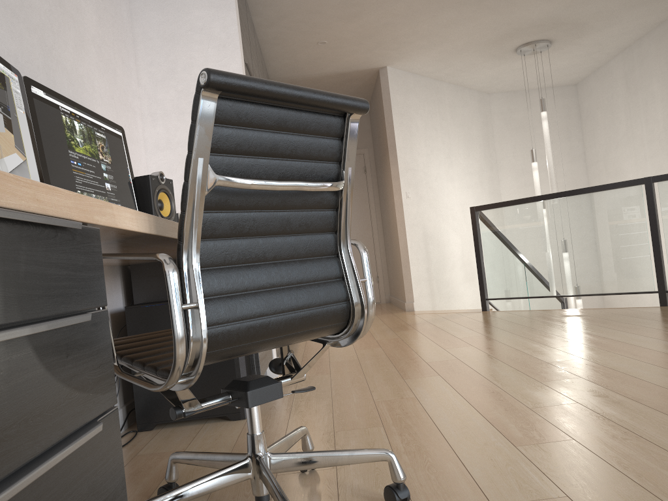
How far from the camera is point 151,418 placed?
2.41m

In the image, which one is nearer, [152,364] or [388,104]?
[152,364]

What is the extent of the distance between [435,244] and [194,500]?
537cm

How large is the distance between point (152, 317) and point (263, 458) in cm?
122

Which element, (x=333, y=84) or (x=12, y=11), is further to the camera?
(x=333, y=84)

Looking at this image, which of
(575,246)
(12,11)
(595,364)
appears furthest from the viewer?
(575,246)

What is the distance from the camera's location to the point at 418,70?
6.63 metres

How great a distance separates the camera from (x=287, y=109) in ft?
4.12

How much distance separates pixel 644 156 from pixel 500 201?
1874 mm

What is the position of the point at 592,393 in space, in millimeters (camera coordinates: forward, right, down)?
(2230, 997, 549)

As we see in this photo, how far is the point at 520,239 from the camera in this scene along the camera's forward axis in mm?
5223

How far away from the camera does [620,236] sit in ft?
15.2

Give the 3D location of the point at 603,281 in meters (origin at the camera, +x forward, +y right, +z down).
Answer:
(4.75, 2.21, 0.25)

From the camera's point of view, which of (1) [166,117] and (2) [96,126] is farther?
(1) [166,117]

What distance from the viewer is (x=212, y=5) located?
3.32 meters

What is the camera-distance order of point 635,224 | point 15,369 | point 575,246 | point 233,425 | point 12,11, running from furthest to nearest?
point 575,246
point 635,224
point 233,425
point 12,11
point 15,369

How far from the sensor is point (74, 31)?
8.04 feet

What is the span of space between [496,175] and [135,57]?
570 centimetres

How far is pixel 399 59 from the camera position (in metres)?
6.19

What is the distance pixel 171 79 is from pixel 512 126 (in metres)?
5.81

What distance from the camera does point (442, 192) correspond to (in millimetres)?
6904

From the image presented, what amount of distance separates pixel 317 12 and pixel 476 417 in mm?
3808

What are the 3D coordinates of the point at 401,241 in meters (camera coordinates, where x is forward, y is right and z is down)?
(6.36, 0.74, -0.10)
